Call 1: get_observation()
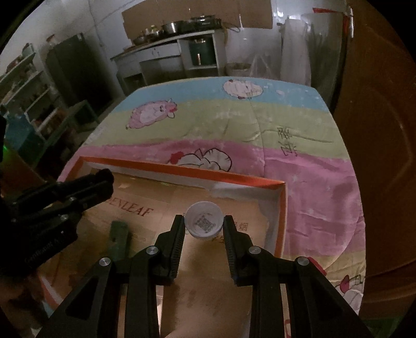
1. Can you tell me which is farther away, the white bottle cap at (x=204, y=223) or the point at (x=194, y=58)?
The point at (x=194, y=58)
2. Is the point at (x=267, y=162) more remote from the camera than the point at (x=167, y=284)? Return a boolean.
True
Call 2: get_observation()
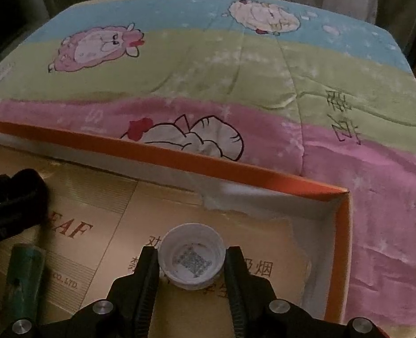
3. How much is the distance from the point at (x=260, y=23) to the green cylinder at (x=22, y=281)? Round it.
Roughly 0.32m
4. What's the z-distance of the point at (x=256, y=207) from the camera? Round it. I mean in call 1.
Roughly 0.14m
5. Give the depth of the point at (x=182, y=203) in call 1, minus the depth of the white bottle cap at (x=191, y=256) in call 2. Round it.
0.04m
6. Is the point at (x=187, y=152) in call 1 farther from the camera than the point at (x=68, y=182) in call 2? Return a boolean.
True
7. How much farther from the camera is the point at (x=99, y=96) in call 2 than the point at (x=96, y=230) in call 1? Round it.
0.05m
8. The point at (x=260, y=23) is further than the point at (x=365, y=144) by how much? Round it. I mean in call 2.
Roughly 0.11m
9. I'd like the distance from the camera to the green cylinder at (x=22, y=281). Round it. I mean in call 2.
Roughly 0.11m
